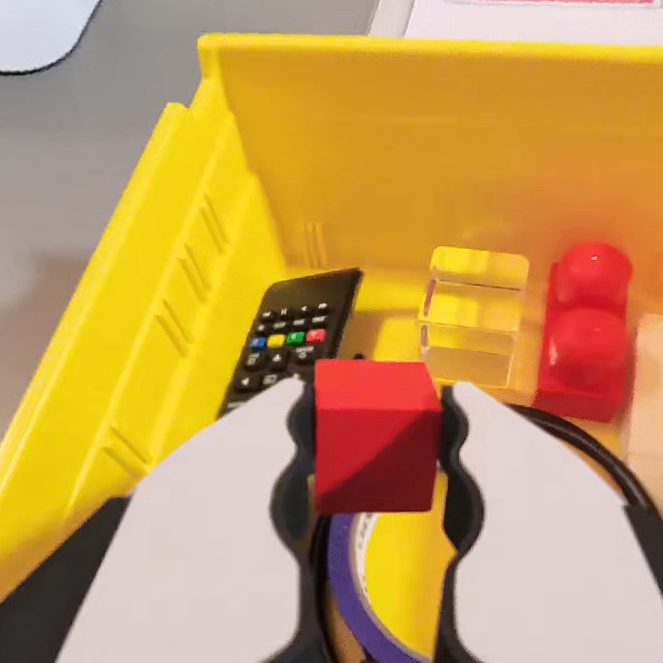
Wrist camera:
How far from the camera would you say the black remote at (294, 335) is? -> About 25.6 centimeters from the camera.
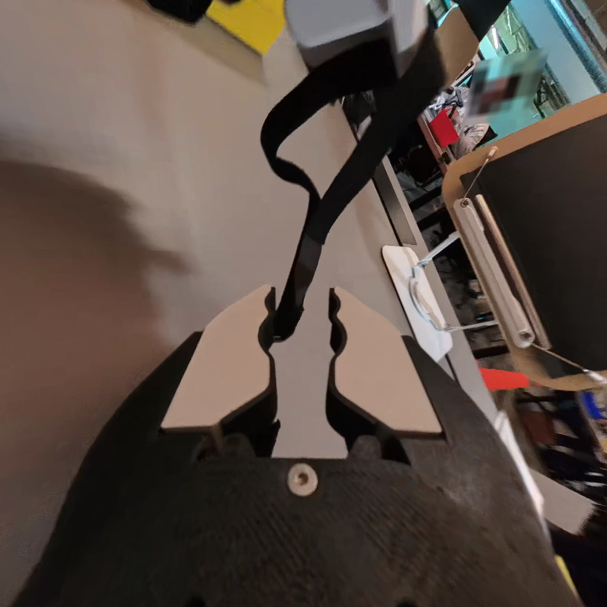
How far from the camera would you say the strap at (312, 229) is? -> About 12.7 centimeters from the camera.
